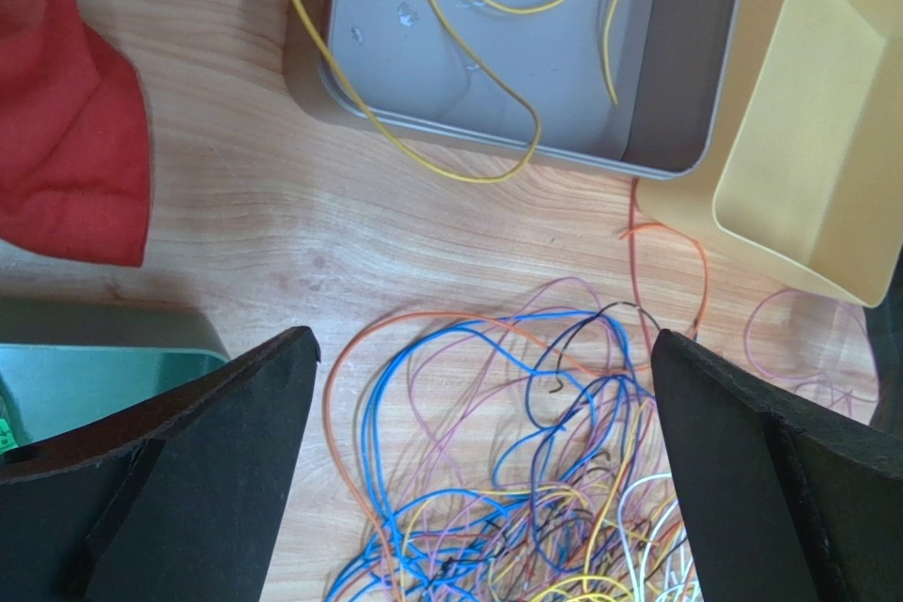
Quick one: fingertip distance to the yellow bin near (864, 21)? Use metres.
0.422 metres
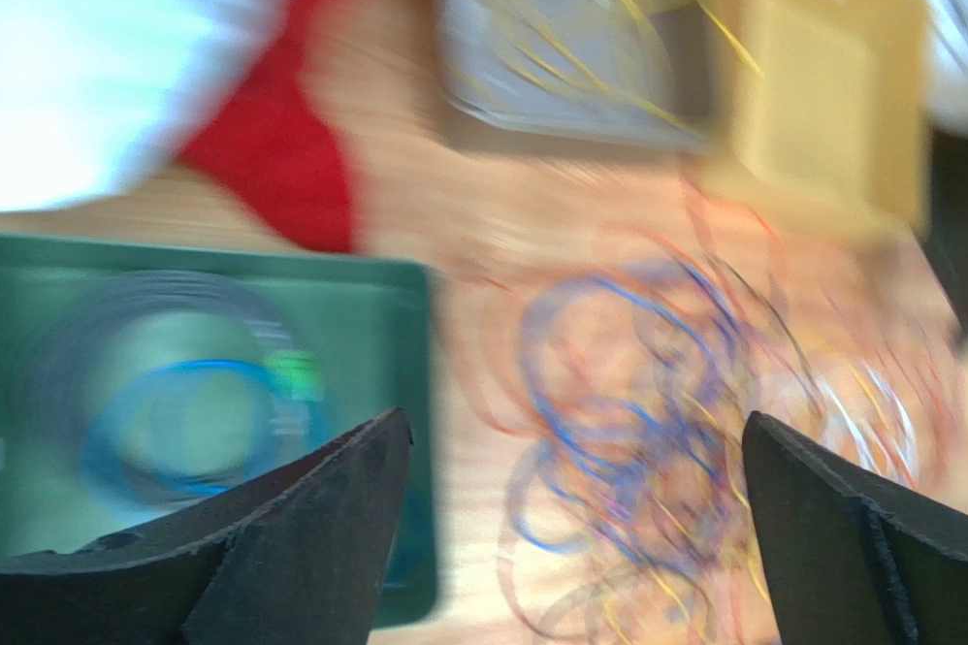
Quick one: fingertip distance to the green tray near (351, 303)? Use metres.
0.252 metres
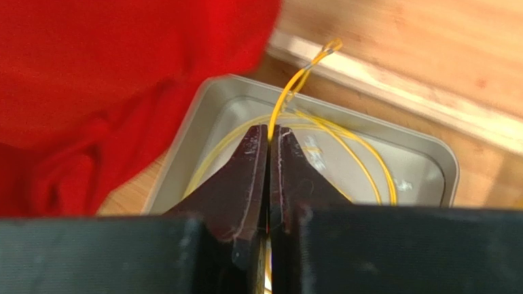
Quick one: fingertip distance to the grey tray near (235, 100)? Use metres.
0.212 metres
